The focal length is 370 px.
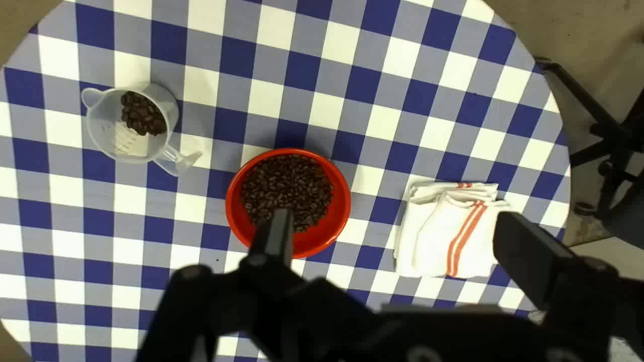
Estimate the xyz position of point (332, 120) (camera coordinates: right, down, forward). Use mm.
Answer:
(12, -81, 490)

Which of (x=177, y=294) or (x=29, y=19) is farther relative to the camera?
(x=29, y=19)

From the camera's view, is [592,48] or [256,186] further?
[592,48]

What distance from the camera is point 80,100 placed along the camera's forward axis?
1.472ft

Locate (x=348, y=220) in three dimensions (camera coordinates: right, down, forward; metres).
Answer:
(0.038, 0.058, 0.556)

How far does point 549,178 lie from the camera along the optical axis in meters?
0.566

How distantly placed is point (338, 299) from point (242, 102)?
412mm

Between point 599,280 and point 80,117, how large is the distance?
20.80 inches

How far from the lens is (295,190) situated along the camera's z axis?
50.4 centimetres

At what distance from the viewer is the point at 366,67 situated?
466mm

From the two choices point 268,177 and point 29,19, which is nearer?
point 268,177

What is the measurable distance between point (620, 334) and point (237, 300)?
120mm

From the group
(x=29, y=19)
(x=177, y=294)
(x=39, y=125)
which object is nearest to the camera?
(x=177, y=294)

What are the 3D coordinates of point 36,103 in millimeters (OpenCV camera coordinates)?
(-345, -95, 445)

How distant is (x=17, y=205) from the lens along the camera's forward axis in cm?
49.4

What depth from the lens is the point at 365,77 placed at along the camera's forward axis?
0.472 meters

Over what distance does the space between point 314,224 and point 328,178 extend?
0.245 feet

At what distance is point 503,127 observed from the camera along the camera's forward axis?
52.2 cm

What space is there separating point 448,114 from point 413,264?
241 millimetres

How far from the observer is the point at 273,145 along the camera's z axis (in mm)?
496

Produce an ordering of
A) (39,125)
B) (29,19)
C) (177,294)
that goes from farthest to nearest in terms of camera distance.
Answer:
(29,19) → (39,125) → (177,294)

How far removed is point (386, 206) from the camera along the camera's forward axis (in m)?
0.553

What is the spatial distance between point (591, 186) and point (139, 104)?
5.343 feet
